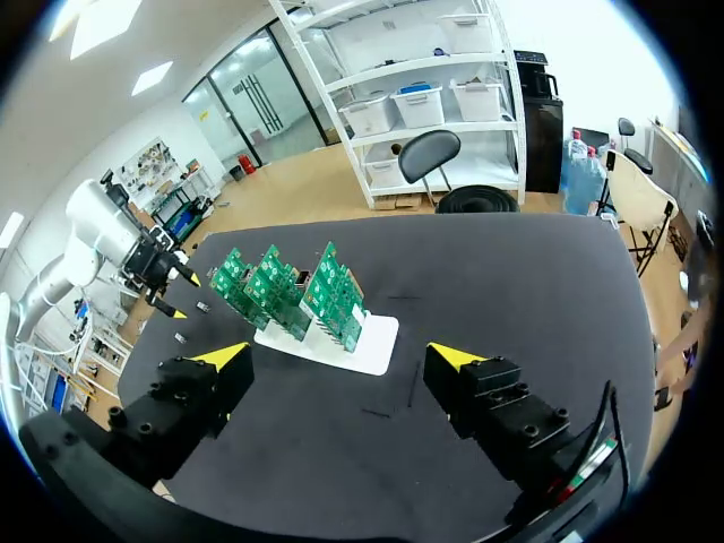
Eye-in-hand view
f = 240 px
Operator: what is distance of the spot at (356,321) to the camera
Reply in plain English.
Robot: The camera sees the spot at (356,321) at a depth of 27.0cm.
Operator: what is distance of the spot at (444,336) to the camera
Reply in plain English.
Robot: The camera sees the spot at (444,336) at a depth of 26.1cm.
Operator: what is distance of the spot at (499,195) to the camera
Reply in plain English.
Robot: The camera sees the spot at (499,195) at a depth of 70.3cm.
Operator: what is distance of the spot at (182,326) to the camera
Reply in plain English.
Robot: The camera sees the spot at (182,326) at a depth of 47.5cm.
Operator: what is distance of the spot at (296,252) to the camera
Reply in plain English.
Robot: The camera sees the spot at (296,252) at a depth of 48.9cm.
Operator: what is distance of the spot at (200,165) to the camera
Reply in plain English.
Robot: The camera sees the spot at (200,165) at a depth of 367.2cm.
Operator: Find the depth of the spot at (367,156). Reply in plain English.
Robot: The spot at (367,156) is at a depth of 157.4cm.
